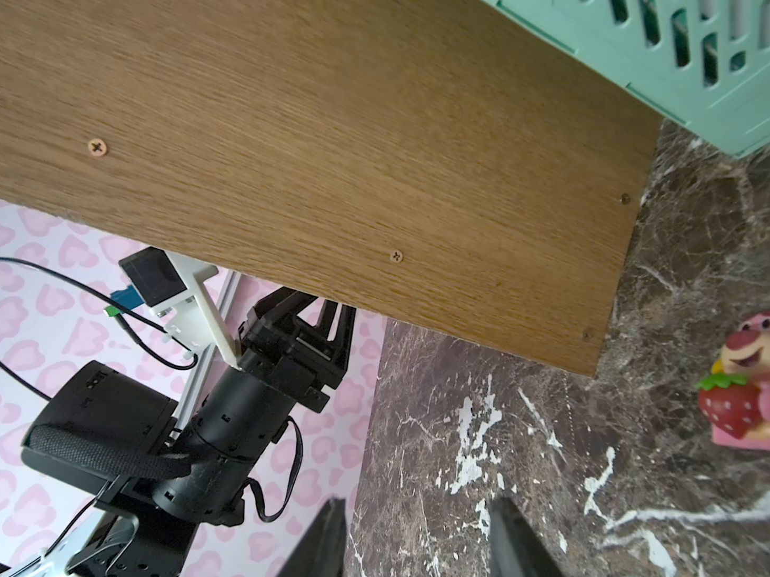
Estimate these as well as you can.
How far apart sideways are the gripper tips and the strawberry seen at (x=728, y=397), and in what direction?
right by 125 millimetres

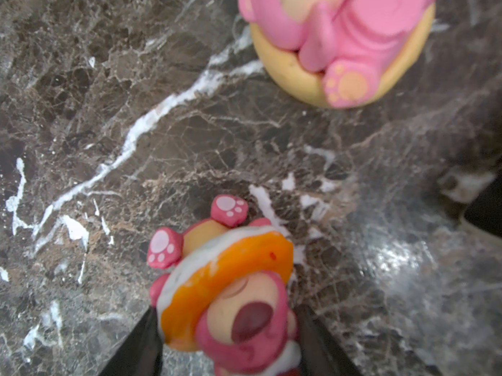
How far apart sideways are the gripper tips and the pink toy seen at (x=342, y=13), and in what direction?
right by 31 millimetres

